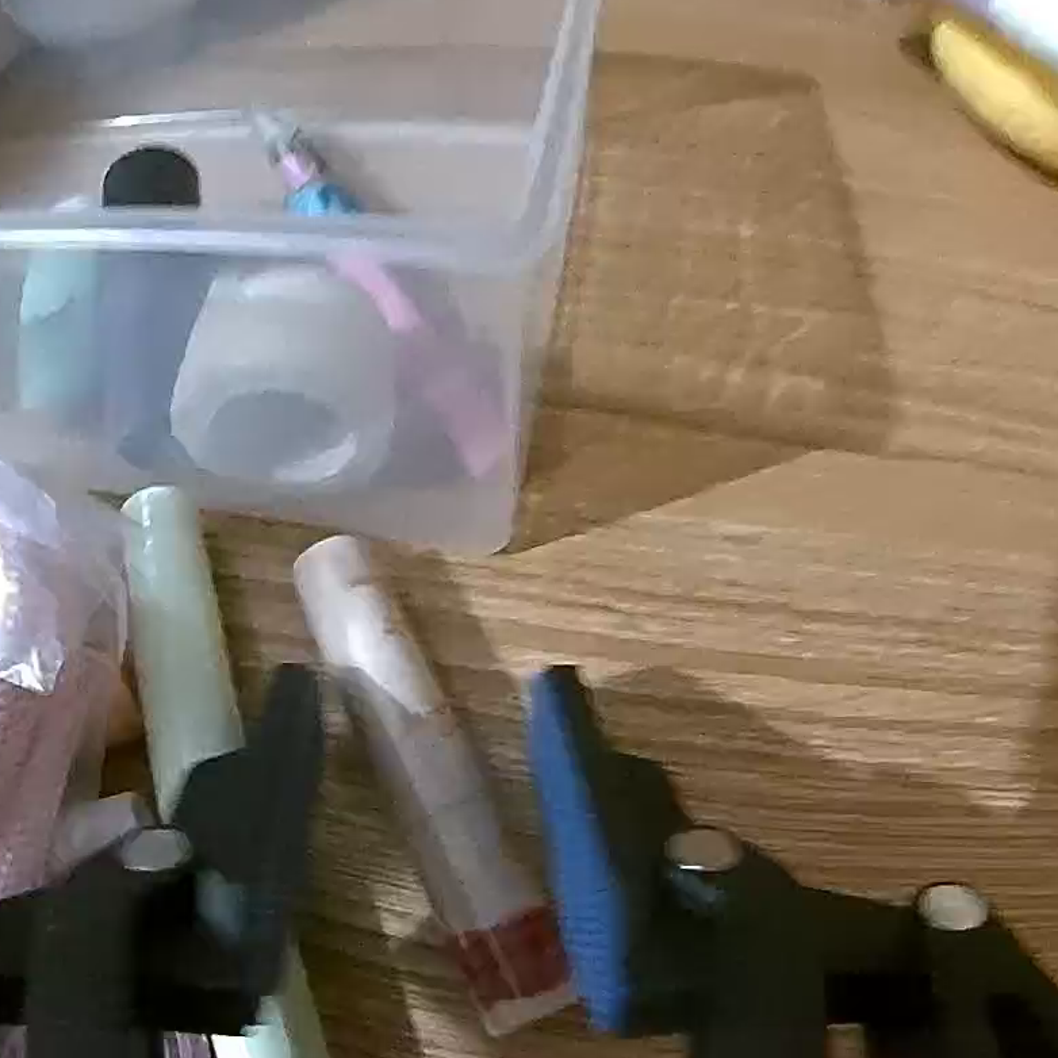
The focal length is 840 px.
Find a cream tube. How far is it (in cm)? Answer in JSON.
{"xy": [498, 916], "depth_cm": 10.4}
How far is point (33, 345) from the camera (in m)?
0.129
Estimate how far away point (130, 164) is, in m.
0.193
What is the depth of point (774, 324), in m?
0.179
